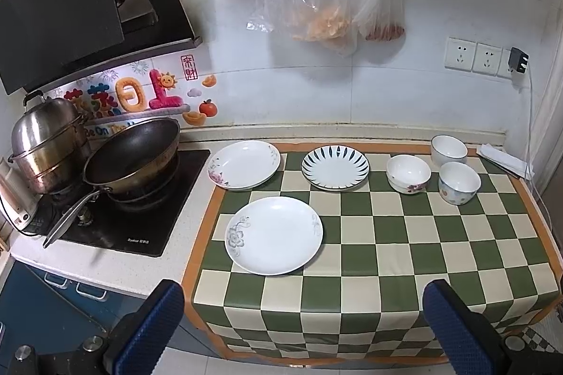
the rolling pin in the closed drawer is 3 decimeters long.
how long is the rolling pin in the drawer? 3 decimeters
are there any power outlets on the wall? yes, there are
How wide must the gripper open to fit around the floral plate near (244, 164)? 202 mm
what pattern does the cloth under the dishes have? it has a green and cream checkered pattern.
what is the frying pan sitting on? the frying pan is on the black stovetop.
dist the large white plate near (274, 235) to the floral plate near (244, 164)? 281 mm
